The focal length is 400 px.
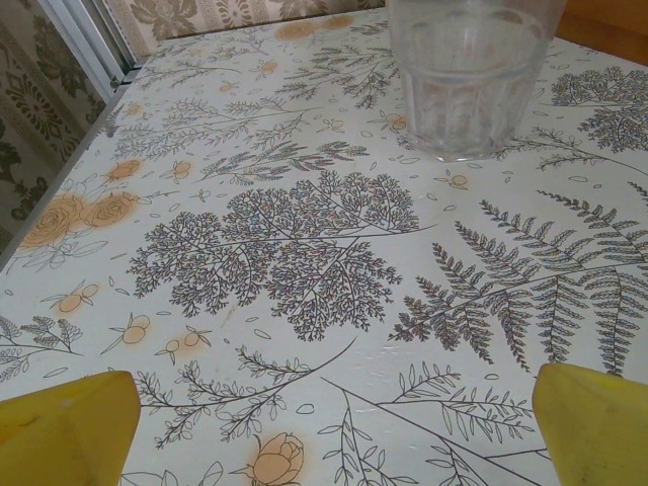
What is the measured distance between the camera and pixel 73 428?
0.237ft

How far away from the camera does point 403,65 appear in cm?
19.5

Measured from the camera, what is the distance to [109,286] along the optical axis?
20.8cm

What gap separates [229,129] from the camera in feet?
0.935

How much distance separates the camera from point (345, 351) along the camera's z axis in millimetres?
164

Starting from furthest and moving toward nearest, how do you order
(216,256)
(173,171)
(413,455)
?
1. (173,171)
2. (216,256)
3. (413,455)

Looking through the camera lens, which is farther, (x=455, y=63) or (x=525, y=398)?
(x=455, y=63)

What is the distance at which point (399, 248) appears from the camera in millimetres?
193

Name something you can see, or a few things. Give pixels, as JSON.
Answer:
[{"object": "clear ribbed glass tumbler", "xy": [471, 71]}]

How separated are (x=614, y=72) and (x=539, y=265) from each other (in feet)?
0.563

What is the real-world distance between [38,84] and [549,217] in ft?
1.414

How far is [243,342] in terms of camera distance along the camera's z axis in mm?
175

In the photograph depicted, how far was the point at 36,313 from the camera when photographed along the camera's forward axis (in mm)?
204

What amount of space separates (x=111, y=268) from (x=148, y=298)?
0.117 ft

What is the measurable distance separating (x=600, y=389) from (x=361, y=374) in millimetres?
94

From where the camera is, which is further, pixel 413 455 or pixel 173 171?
pixel 173 171

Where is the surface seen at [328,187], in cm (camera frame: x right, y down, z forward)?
(0.1, -3.2, 22.9)

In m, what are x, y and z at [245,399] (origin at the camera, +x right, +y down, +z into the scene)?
(-0.033, 0.063, 0.158)
